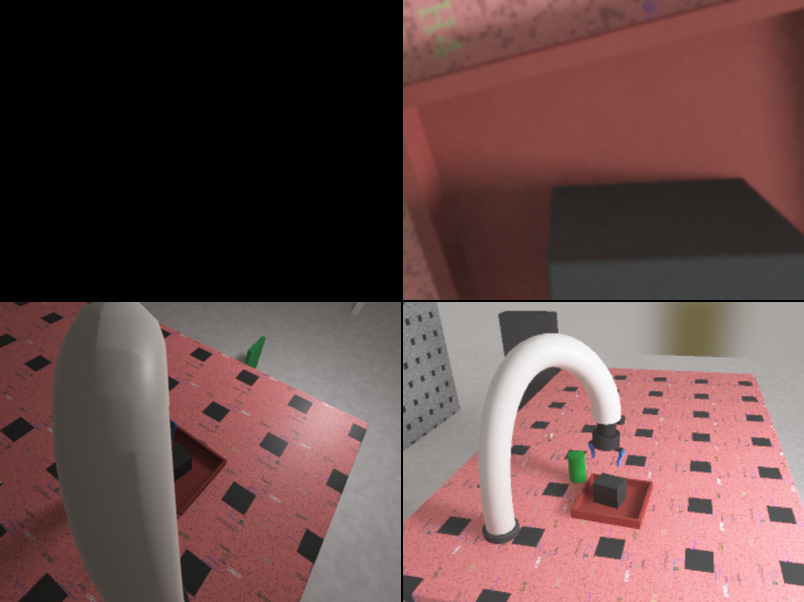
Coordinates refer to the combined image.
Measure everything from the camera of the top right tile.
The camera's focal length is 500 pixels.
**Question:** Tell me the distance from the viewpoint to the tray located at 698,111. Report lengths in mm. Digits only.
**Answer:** 193

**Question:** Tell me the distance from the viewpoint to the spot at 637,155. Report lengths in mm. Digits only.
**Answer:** 195

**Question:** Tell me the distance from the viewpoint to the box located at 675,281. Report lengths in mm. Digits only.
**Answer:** 137

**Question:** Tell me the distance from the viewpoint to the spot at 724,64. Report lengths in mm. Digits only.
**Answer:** 189

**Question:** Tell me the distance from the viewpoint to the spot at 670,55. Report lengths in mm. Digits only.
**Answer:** 187

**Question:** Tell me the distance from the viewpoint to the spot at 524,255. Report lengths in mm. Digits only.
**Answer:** 203

